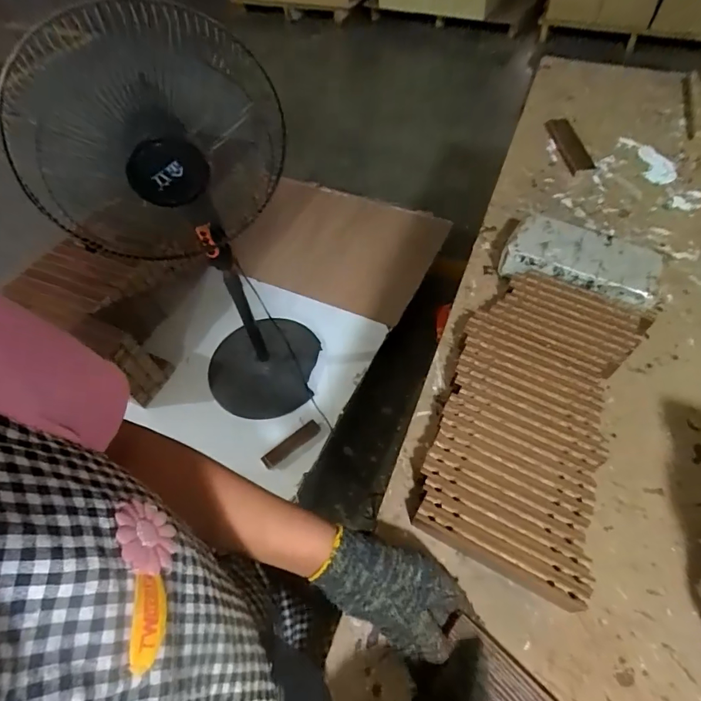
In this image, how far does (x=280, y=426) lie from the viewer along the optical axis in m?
1.279

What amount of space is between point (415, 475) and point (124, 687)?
36.2cm

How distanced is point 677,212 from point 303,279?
122.1 centimetres

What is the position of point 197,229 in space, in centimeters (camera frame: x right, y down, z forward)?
(-31.8, -25.2, 92.5)

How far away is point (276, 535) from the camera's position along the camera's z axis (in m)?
0.391

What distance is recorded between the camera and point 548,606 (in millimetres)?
439

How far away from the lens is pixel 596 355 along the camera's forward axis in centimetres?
55.0

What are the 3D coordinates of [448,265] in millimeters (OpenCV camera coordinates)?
(332, -291, 1512)

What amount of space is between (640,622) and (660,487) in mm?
149

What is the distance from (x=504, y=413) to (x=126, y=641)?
1.385ft

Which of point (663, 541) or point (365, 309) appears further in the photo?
point (365, 309)

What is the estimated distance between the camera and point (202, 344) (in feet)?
4.825

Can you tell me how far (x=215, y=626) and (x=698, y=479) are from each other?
1.778 ft

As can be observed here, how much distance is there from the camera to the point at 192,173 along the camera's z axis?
711mm

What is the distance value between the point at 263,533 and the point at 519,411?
1.017 ft

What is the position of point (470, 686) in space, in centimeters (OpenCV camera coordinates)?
(9.4, 26.4, 34.9)

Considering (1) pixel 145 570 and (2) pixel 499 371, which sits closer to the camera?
(1) pixel 145 570

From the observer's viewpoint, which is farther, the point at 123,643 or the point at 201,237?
the point at 201,237

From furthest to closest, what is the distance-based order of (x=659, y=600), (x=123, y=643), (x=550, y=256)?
1. (x=550, y=256)
2. (x=659, y=600)
3. (x=123, y=643)

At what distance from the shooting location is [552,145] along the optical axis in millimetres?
820

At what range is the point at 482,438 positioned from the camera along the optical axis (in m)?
0.498

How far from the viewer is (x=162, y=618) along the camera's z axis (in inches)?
8.39

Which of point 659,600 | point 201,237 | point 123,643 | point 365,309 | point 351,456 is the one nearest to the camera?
point 123,643
